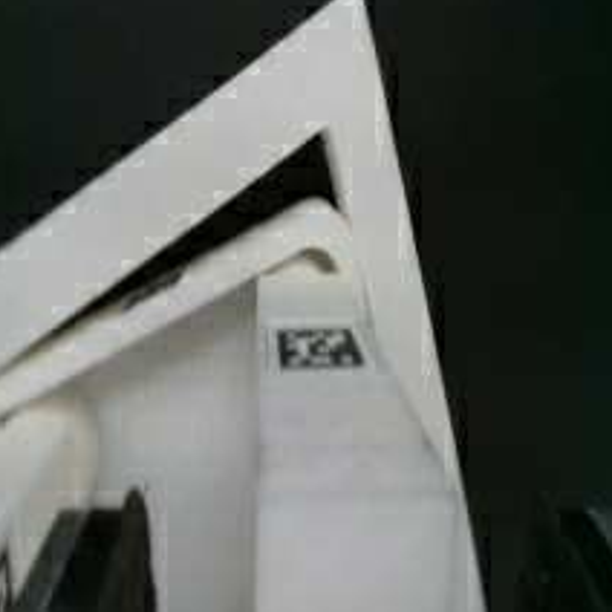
Between the printed tags at (321, 347) and the spot at (388, 99), which is at greater depth?

spot at (388, 99)

Between the spot at (336, 549) and the spot at (414, 217), which is at greater depth?

spot at (414, 217)

Between the spot at (466, 561) and the spot at (581, 460), which is at greater depth?

spot at (581, 460)

How far does the camera sit from the spot at (163, 471)? In millimeters, please. Leave out the unit.

197

depth from camera for the spot at (535, 171)
In millimeters, please. Leave out the unit.

196

